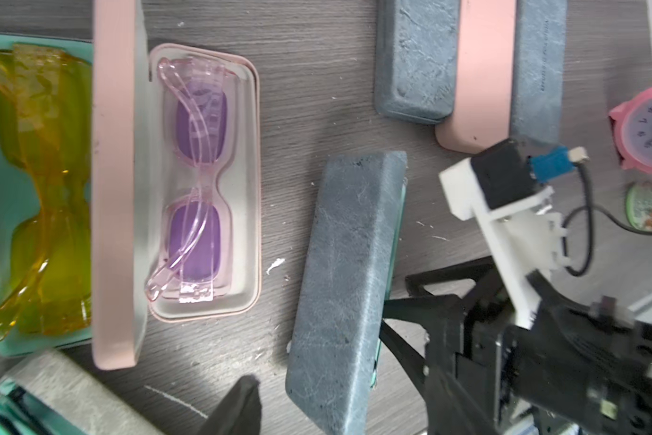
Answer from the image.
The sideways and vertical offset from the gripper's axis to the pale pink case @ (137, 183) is 8.9 cm to the left and 3.7 cm up.
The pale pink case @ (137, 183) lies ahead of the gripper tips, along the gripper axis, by 6.9 cm.
